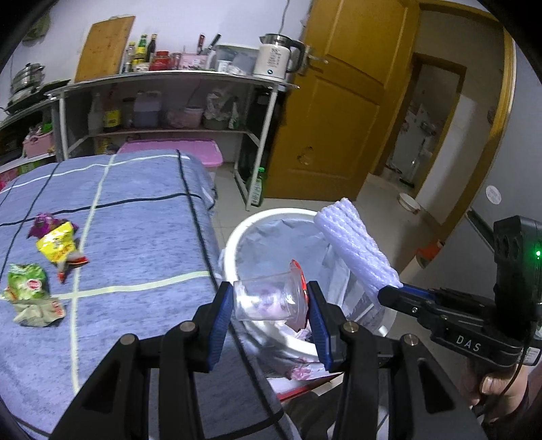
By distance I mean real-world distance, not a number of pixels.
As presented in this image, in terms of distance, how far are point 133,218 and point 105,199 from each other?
0.276 ft

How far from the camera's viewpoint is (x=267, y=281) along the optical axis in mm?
118

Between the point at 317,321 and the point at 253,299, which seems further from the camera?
the point at 253,299

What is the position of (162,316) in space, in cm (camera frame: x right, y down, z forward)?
(-9.6, 7.6, 16.1)

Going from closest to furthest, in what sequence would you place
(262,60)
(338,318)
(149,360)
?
(149,360)
(338,318)
(262,60)

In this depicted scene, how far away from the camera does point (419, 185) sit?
195.8 centimetres

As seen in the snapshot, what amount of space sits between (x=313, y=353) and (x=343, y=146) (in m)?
1.33

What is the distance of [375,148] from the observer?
129.4 cm

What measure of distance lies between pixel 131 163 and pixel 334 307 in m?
0.43

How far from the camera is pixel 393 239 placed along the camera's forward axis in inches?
53.97

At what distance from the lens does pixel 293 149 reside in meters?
1.14

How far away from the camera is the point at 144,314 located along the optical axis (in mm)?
155

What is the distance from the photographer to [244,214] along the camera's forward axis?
117.3cm

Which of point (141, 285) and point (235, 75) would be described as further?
point (235, 75)

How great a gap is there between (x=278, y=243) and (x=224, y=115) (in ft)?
3.24

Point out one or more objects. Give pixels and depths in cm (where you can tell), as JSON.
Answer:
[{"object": "sleeve", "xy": [356, 246], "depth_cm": 17.3}, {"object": "clear plastic cup", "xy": [267, 298]}, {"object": "yellow door", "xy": [338, 101], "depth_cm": 99.0}, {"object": "pink-lidded box", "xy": [199, 150], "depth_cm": 93.7}, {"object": "metal shelf rack", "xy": [169, 81]}, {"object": "white trash bin", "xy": [236, 237], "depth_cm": 26.1}]

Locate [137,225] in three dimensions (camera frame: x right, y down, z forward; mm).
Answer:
(-168, -10, 230)

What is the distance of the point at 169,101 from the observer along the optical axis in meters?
0.96
